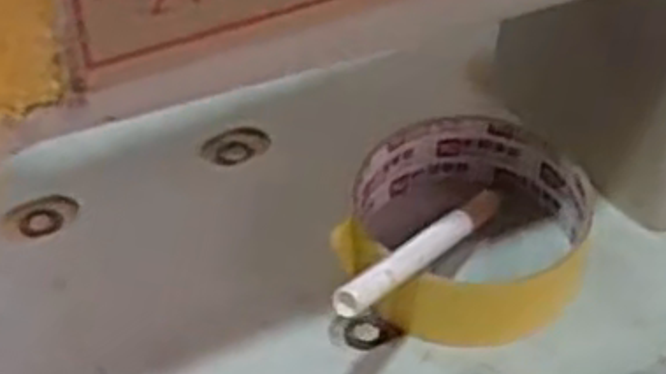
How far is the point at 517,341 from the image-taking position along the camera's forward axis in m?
0.358

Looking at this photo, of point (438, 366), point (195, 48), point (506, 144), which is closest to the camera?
point (195, 48)

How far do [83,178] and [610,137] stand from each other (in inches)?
7.56

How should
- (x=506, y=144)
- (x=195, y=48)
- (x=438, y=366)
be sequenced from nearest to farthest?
1. (x=195, y=48)
2. (x=438, y=366)
3. (x=506, y=144)

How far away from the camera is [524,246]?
38.7 cm

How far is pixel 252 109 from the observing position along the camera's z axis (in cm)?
44.0

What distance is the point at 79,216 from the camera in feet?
1.329

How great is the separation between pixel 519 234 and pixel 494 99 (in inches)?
3.08

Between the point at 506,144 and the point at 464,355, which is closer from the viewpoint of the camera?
the point at 464,355

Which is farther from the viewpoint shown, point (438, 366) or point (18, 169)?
point (18, 169)

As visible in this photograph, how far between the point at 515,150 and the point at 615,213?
0.043 metres

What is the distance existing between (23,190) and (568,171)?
0.194 m

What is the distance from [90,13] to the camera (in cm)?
23.0

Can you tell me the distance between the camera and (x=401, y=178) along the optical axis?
1.315ft

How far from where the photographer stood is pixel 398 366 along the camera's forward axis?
13.85 inches

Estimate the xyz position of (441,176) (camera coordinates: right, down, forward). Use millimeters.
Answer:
(40, -4, 407)

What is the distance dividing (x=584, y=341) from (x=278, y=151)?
0.464ft

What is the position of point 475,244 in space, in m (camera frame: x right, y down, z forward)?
(0.050, 0.020, 0.388)

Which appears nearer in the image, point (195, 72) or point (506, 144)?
point (195, 72)

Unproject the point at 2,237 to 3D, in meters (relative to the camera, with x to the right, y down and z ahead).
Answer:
(-0.114, 0.018, 0.394)

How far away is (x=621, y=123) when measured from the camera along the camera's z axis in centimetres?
38.5

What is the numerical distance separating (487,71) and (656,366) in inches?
5.95

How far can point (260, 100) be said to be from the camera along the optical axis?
1.453ft
